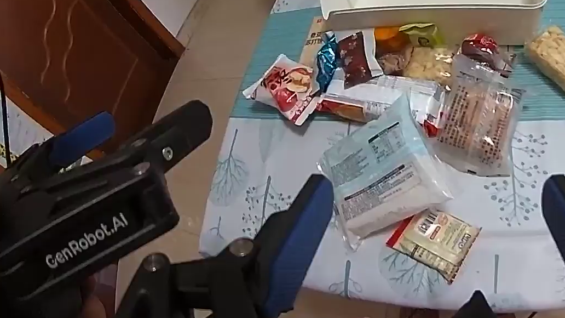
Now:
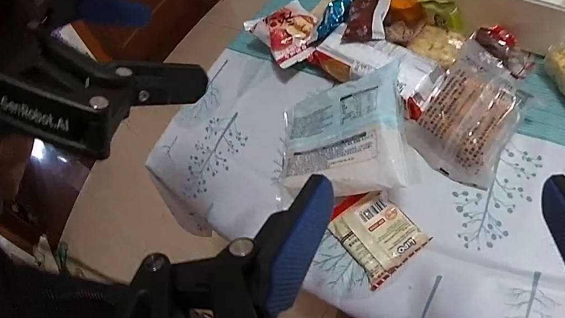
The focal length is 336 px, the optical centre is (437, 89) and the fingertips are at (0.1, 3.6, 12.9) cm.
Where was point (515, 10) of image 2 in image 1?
[488, 17]
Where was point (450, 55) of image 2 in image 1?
[443, 71]
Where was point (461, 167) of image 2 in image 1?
[485, 165]
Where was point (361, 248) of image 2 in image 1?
[429, 255]
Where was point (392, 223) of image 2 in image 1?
[447, 227]
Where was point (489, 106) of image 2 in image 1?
[493, 110]
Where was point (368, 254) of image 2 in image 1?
[437, 258]
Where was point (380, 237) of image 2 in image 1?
[441, 241]
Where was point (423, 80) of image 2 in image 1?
[430, 101]
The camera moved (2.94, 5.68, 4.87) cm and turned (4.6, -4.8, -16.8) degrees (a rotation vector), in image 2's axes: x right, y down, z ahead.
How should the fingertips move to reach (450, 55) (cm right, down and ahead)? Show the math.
Match in image 1: (443, 71)
Lens distortion: small
With the camera's turn undone = (443, 71) rotated by (-4.6, 4.8, 16.8) degrees = (472, 104)
Shift in y = 104 - 55 = 49 px
Pixels from centre = 104 - 89 = 15 px
Depth = (focal length * move down - pixels from centre * move ahead) / shift = (336 * 5.68 - 15 * 4.87) / 49 = (1908.48 - 73.05) / 49 = 1835.43 / 49 = 37.5 cm
Right of the camera = (x - centre x) * depth / focal length = (450 - 437) * 37.5 / 336 = 1.5 cm
Down from the camera = (y - centre y) * depth / focal length = (55 - 89) * 37.5 / 336 = -3.8 cm
Offset = (right, down, depth) - fingertips = (1.5, -3.8, 37.5) - (0.1, 3.6, 12.9) = (1.4, -7.4, 24.6) cm
Between the fingers? no
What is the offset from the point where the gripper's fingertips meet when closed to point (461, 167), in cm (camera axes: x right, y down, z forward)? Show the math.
Match in image 1: (485, 165)
Lens distortion: small
With the camera's turn undone = (485, 165) rotated by (-4.6, 4.8, 16.8) degrees = (486, 210)
Shift in y = 210 - 167 = 43 px
Pixels from centre = 210 - 89 = 121 px
Depth = (focal length * move down - pixels from centre * move ahead) / shift = (336 * 5.68 - 121 * 4.87) / 43 = (1908.48 - 589.27) / 43 = 1319.21 / 43 = 30.7 cm
Right of the camera: about 2.3 cm
Down from the camera: about 7.3 cm
Offset = (right, down, depth) - fingertips = (2.3, 7.3, 30.7) - (0.1, 3.6, 12.9) = (2.2, 3.7, 17.8) cm
Between the fingers? no
